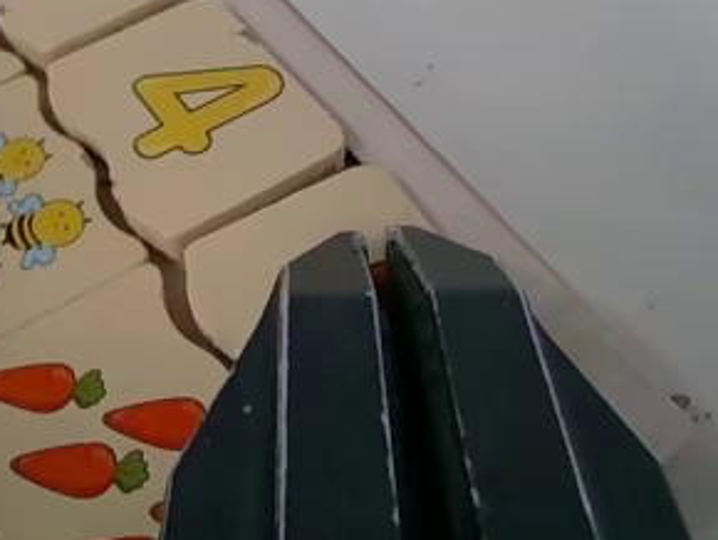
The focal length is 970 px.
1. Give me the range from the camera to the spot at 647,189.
12.1 centimeters
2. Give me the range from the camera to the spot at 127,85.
12.5 centimeters
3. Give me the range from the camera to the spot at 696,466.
10.1 centimeters
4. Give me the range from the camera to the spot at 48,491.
9.5 centimeters
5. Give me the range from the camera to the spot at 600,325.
11.0 centimeters
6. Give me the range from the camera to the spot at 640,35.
13.5 centimeters
